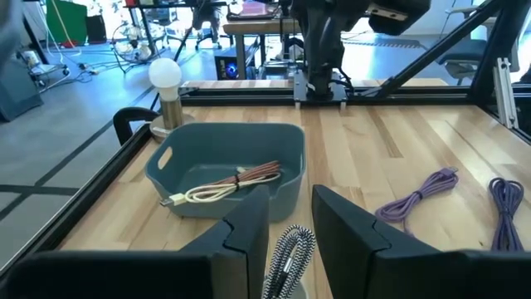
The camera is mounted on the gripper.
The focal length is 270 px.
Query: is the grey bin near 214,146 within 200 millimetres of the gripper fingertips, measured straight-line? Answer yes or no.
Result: no
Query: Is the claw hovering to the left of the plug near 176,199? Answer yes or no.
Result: no
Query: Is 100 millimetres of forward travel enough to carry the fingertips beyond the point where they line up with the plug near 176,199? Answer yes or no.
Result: no
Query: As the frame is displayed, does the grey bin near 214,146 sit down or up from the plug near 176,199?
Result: up
